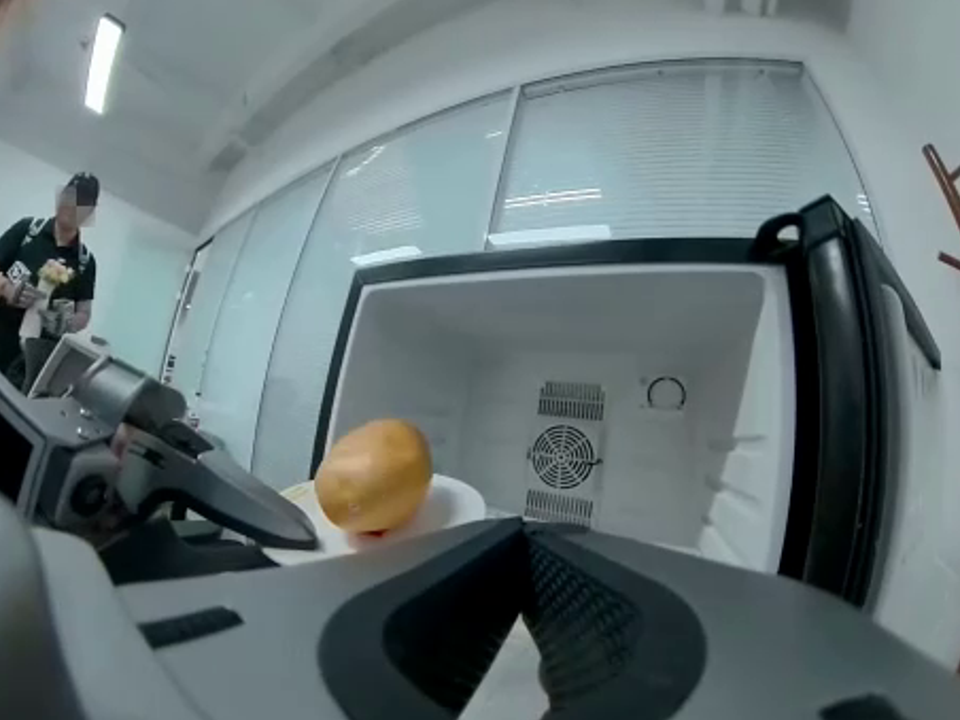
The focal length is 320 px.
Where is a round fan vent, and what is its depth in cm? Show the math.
Position in the image: (563, 453)
Edge pixels: (545, 429), (580, 482)
Apparent size = √((580 - 545)² + (482 - 429)²) = 64 px
Physical size ≈ 8.1 cm
Distance from the camera = focal length · physical size / apparent size = 320 · 8.1 / 64 = 40.5 cm
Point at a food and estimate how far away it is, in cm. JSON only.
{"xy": [374, 474], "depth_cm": 15.8}
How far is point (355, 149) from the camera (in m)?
1.43
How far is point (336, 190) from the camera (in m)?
1.39
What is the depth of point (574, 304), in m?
0.27
